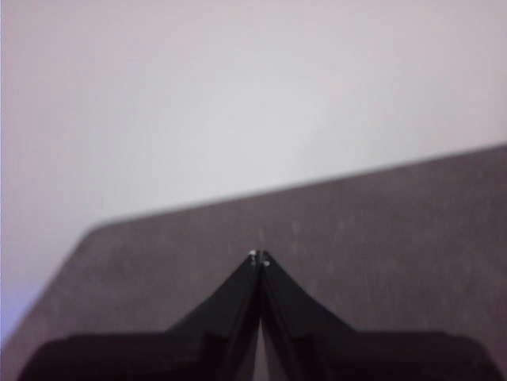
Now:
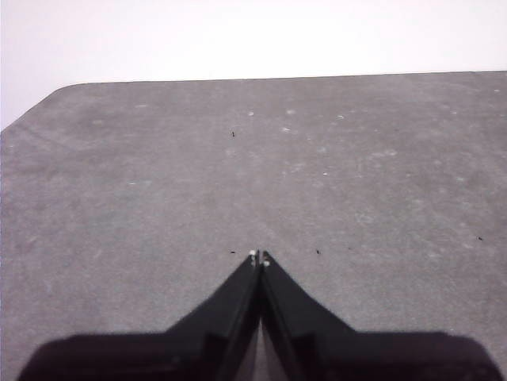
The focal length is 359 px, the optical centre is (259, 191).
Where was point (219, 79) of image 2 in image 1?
[228, 199]
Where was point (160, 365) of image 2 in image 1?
on the gripper
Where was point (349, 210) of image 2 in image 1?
hidden
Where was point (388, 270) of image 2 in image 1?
out of view
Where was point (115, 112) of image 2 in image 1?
[141, 252]
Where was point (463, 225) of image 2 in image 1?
hidden
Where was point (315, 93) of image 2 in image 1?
[316, 203]
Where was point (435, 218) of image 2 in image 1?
hidden
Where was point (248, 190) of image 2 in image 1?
hidden
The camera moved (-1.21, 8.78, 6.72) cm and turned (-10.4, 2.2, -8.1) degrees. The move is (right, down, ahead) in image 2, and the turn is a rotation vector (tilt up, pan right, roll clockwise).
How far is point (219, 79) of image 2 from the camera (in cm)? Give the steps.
Same point in image 1: (228, 199)
Lens distortion: small
With the camera's turn undone = (228, 199) rotated by (10.4, -2.2, 8.1) degrees = (217, 128)
Disparity in y = 128 - 79 = 49 px
Pixels from centre = 128 - 191 = -63 px
Depth = (focal length · move down - pixels from centre · move ahead) / disparity = (359 · 8.78 - (-63) · 6.72) / 49 = (3152.02 - (-423.36)) / 49 = 3575.38 / 49 = 73.0 cm
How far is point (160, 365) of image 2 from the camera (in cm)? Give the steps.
Same point in image 1: it moves with the camera, so can't triangulate
Estimated depth ≈ 5.2 cm
